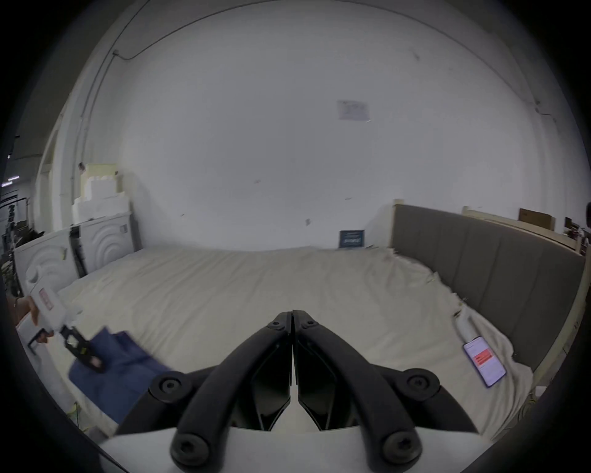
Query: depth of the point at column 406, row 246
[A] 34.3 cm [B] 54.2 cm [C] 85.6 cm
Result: C
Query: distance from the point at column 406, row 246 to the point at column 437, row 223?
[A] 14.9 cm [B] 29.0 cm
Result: B
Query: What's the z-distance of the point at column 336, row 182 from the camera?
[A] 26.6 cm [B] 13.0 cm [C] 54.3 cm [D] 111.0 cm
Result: D
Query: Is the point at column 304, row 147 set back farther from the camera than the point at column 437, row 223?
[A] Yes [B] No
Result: A
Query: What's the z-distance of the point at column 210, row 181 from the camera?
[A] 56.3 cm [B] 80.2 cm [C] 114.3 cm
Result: C
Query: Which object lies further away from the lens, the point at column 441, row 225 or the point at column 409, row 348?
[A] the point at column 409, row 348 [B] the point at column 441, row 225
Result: B
